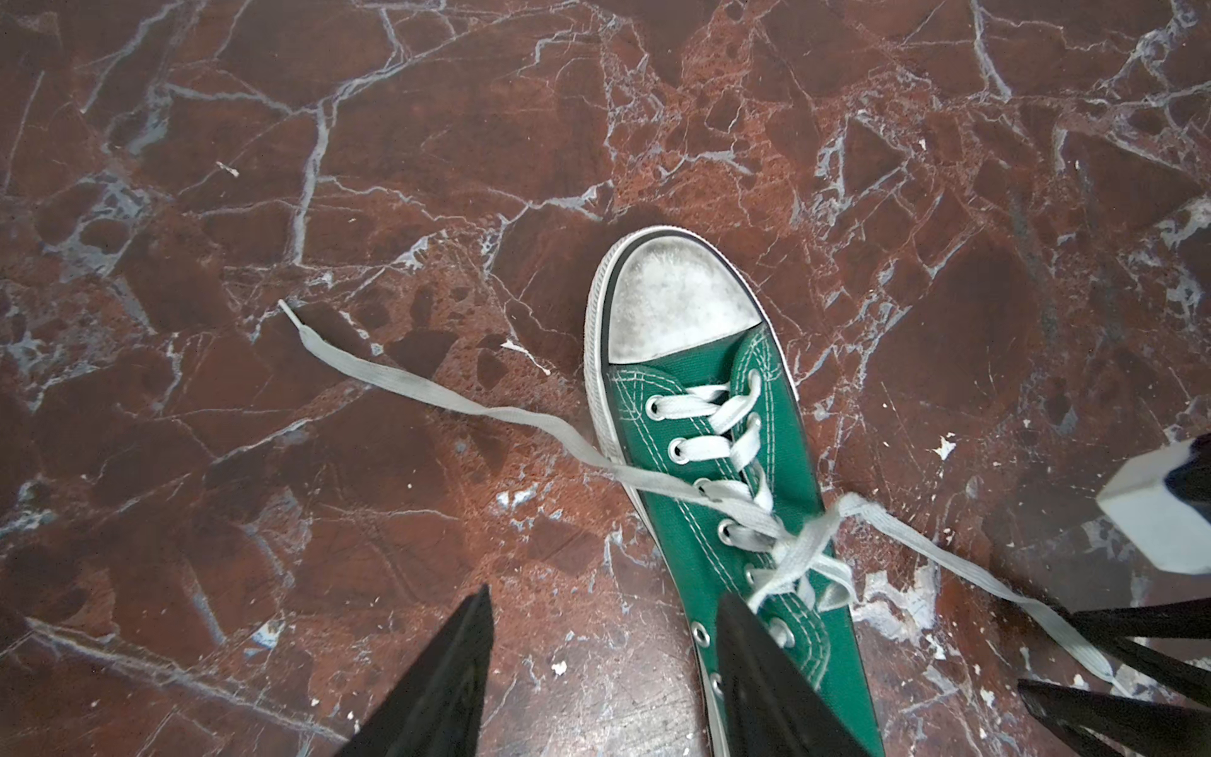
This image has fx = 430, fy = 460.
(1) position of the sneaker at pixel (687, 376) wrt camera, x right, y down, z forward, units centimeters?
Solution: (3.5, 0.0, 17.4)
